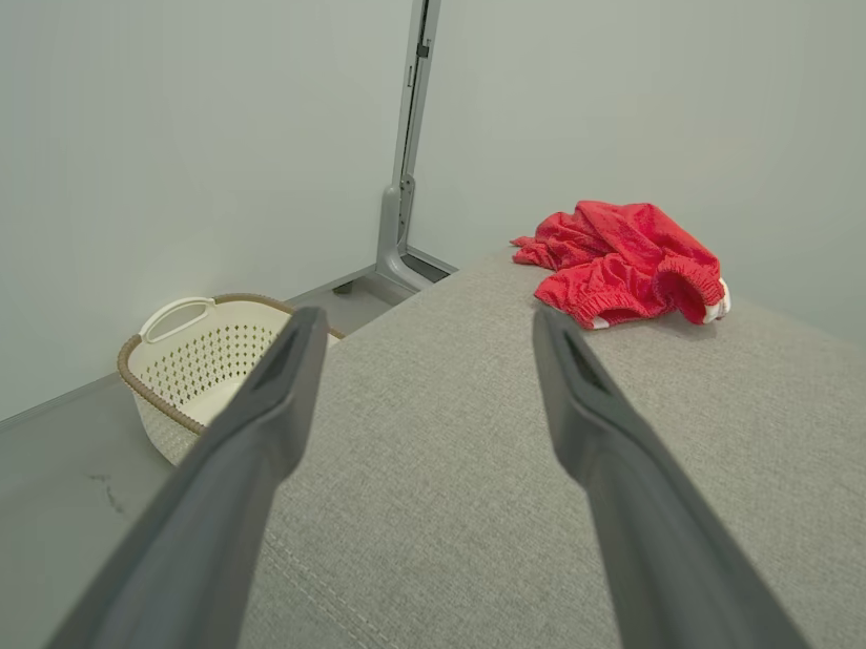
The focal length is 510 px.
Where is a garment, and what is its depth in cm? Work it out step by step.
Location: (637, 270)
Endpoints: (543, 266), (717, 258)
Size in the image = sqrt((717 - 543)**2 + (266 - 258)**2) = 174 px
Real size ~ 15.4 cm
Distance from the camera = focal length * real size / size in the image = 510 * 15.4 / 174 = 45.1 cm
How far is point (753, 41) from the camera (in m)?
0.679
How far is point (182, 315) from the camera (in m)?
0.719
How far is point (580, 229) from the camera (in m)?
0.497
